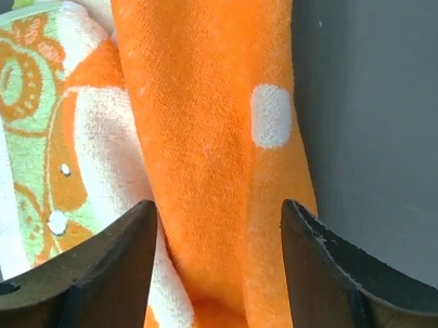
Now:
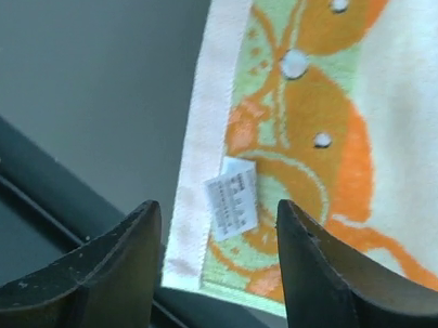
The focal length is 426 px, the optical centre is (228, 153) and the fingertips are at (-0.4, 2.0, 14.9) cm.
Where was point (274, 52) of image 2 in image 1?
[41, 216]
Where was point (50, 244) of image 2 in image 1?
out of view
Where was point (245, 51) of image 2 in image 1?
[22, 221]
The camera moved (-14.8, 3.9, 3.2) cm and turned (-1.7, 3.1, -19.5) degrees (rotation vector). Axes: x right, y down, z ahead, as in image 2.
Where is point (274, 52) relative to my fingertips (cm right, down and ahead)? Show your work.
Same point in image 1: (41, 216)
Lens distortion: small
With the camera's turn undone = (41, 216) rotated by (1.7, -3.1, 19.5) degrees = (5, 133)
Disparity in x = 5 - 274 = -269 px
Pixels from centre = 5 - 228 = -223 px
Depth = (focal length * move right - pixels from centre * move ahead) / disparity = (426 * (-14.8) - (-223) * 3.2) / (-269) = (-6304.8 - (-713.6)) / (-269) = -5591.2 / (-269) = 20.8 cm
Right of the camera = (x - centre x) * depth / focal length = (274 - 228) * 20.8 / 426 = 2.2 cm
Down from the camera = (y - centre y) * depth / focal length = (52 - 153) * 20.8 / 426 = -4.9 cm
Offset = (right, down, depth) - fingertips = (2.2, -4.9, 20.8) - (-0.4, 2.0, 14.9) = (2.6, -6.9, 5.9) cm
Would the fingertips close on that exact spot? no
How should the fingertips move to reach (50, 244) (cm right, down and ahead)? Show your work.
Same point in image 1: out of view, so can't triangulate
Depth ~ 24.5 cm
Right of the camera = (x - centre x) * depth / focal length = (50 - 228) * 24.5 / 426 = -10.2 cm
Down from the camera = (y - centre y) * depth / focal length = (244 - 153) * 24.5 / 426 = 5.2 cm
Offset = (right, down, depth) - fingertips = (-10.2, 5.2, 24.5) - (-0.4, 2.0, 14.9) = (-9.8, 3.2, 9.6) cm
Would the fingertips close on that exact spot? no
